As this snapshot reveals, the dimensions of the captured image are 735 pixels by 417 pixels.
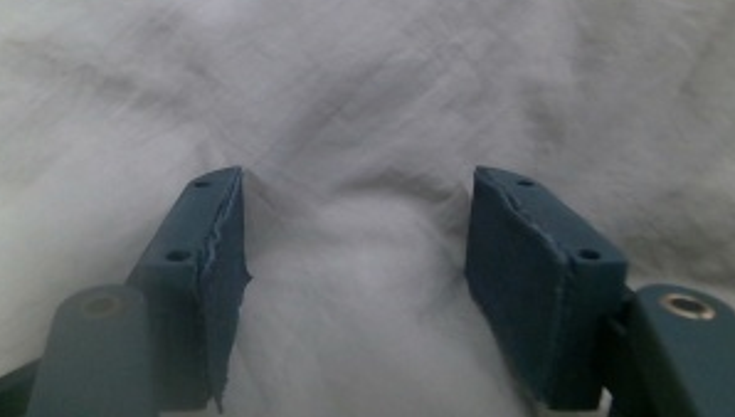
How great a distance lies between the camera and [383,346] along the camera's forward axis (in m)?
0.099

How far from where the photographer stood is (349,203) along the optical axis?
114 mm

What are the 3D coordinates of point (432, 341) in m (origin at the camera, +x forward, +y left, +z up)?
(0.100, -0.011, -0.024)

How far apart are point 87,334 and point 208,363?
0.74 inches

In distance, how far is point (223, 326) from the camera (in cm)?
8.1

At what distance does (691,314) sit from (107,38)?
12.9 centimetres

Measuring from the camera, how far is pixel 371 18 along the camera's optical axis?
0.430ft

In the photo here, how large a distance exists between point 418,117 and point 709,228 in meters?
0.061

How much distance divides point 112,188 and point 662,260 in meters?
0.114

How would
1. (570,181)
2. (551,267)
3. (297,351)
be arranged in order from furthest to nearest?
(570,181) → (297,351) → (551,267)

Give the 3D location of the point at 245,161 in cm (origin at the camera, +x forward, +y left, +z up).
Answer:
(11.4, 2.7, 1.0)

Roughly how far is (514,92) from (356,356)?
7.1cm

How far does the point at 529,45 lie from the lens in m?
0.133

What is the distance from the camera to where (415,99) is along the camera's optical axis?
0.408 ft

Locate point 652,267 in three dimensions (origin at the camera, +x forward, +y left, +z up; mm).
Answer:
(115, -57, -12)

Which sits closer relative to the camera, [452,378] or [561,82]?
[452,378]

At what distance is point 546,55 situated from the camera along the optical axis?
0.431 feet

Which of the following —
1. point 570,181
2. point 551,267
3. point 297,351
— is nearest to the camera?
point 551,267

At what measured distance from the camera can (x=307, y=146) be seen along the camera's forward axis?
0.383 ft

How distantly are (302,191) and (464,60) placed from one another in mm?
52

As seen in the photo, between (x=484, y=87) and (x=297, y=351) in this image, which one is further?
(x=484, y=87)

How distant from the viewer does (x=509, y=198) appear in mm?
90

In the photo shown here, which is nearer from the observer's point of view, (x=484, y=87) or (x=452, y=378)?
(x=452, y=378)
